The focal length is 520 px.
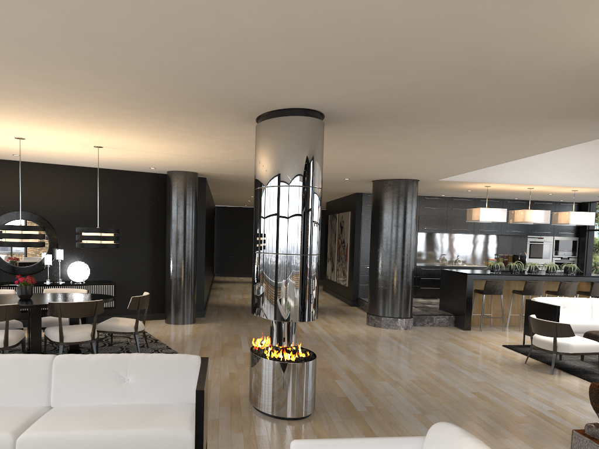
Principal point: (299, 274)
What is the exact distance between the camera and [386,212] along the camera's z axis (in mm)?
9425

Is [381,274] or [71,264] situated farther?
[381,274]

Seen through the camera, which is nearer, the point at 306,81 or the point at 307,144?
the point at 306,81

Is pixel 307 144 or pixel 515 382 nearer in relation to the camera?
pixel 307 144

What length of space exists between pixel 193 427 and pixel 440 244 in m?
11.3

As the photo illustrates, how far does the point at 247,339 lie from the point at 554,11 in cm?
649

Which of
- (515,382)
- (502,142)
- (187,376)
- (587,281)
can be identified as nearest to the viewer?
(187,376)

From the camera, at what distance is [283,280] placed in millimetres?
4520

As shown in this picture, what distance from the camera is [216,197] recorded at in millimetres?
15527

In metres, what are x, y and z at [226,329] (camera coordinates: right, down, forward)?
(-1.27, 0.96, 8.97)

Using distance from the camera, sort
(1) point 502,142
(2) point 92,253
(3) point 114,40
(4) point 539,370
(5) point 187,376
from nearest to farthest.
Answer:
(3) point 114,40, (5) point 187,376, (1) point 502,142, (4) point 539,370, (2) point 92,253

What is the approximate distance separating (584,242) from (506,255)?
186cm

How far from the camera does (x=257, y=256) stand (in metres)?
4.77

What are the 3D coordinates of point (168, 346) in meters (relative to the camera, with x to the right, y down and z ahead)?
(-1.87, 1.04, 7.38)

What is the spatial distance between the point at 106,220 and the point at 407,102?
6.61m

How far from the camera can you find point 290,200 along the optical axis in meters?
4.46

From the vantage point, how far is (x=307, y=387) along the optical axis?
15.2ft

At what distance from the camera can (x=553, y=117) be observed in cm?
445

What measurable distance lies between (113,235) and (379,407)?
13.5 feet

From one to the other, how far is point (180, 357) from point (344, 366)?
134 inches

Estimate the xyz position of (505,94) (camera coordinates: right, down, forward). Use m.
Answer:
(1.52, -1.33, 3.81)

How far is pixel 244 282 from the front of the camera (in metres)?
17.9

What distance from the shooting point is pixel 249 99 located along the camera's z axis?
4176 millimetres
